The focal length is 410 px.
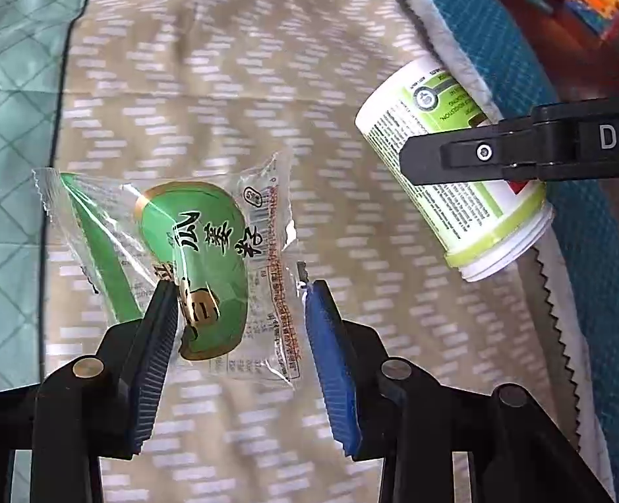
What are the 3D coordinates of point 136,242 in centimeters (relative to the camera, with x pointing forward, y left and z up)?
(11.0, 5.0, 0.2)

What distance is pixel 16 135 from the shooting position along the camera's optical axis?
0.531ft

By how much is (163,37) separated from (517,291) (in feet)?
0.913

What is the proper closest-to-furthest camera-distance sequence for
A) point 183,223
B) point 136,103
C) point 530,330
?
point 183,223
point 136,103
point 530,330

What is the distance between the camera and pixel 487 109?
0.309 meters

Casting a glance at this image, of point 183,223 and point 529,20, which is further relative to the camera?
point 529,20

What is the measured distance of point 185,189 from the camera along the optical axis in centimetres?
10.9

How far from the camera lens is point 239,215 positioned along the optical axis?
0.115 metres

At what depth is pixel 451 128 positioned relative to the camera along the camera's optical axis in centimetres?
15.8

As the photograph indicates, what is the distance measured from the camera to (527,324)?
240mm

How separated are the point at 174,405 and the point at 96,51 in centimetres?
19.1

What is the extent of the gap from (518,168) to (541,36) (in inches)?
34.00

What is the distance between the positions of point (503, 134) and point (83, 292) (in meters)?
0.178

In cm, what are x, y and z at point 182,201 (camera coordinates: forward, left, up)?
(10.8, 3.5, 1.4)

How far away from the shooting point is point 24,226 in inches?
5.87

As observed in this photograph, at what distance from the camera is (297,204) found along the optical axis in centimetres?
20.9

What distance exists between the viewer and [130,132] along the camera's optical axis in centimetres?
18.8

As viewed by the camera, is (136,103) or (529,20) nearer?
(136,103)

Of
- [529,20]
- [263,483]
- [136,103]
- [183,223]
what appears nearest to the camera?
[183,223]

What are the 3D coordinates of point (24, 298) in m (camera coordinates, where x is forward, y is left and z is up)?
(0.139, 0.117, -0.024)

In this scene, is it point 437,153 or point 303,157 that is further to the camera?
point 303,157

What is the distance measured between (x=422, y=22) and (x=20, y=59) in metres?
0.335

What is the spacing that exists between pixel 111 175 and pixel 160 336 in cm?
12.2
